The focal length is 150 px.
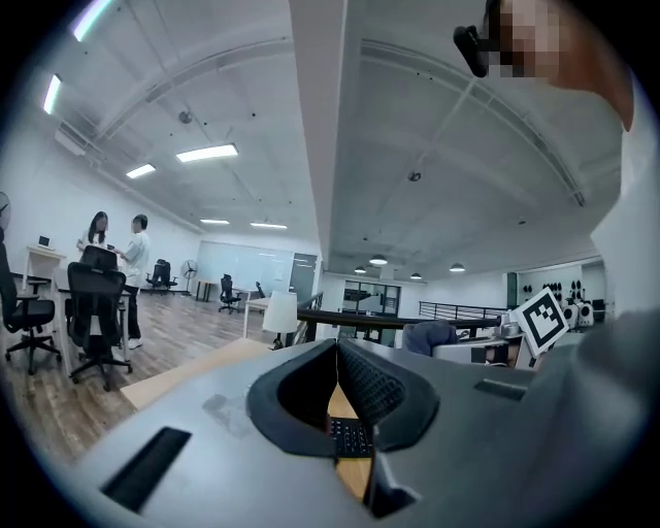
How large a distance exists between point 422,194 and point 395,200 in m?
0.633

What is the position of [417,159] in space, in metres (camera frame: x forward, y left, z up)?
(2.223, -1.454, 1.804)

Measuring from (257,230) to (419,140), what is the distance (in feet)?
18.229

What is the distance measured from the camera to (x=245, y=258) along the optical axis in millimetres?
5195

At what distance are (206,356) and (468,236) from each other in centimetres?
648.4

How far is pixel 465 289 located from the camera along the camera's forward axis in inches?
186.29

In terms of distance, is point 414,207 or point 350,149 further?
point 414,207

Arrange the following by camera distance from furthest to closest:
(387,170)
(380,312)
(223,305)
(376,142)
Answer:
(380,312)
(223,305)
(387,170)
(376,142)

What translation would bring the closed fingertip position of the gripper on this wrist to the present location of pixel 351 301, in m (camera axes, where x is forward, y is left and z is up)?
(7.009, -0.824, -1.755)

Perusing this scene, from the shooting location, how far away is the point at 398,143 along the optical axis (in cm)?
201.9

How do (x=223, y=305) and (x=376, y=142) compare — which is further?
(x=223, y=305)

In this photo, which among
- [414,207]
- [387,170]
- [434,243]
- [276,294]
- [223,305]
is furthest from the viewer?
[434,243]

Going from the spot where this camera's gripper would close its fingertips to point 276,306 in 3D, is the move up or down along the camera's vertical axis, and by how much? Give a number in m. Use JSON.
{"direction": "down", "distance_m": 0.136}

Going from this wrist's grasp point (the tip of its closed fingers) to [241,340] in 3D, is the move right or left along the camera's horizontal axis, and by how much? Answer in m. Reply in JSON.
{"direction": "left", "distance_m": 0.596}

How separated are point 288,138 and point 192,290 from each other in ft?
19.210

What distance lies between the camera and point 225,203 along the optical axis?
4.523 metres

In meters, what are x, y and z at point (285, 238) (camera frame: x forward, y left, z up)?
(5.599, 1.784, 0.901)

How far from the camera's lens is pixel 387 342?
7334 mm

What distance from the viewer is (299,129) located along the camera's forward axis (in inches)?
82.49

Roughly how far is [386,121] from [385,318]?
2.528 m

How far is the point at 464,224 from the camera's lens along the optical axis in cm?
371.1

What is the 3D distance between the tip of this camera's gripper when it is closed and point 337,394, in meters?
0.619

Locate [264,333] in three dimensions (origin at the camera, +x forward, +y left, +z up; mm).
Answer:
(3062, 1495, -1540)

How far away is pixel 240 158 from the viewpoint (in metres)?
2.697

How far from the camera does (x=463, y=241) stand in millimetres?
4602

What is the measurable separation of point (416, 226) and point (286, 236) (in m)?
4.448
